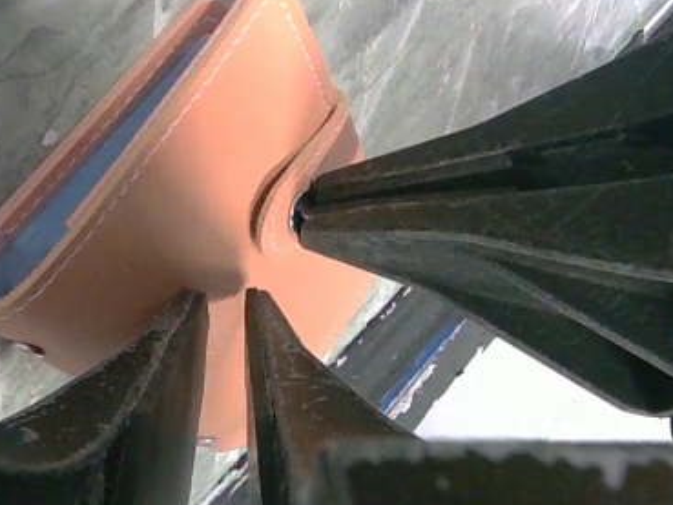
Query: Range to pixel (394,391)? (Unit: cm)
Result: 31.1 cm
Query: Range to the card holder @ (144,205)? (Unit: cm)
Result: 11.9 cm
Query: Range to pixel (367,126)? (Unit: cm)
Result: 20.0 cm
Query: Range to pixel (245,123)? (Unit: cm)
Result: 13.0 cm
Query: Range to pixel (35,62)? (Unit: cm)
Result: 10.8 cm
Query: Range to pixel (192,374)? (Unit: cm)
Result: 12.9 cm
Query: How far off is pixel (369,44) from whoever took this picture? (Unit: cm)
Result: 18.2 cm
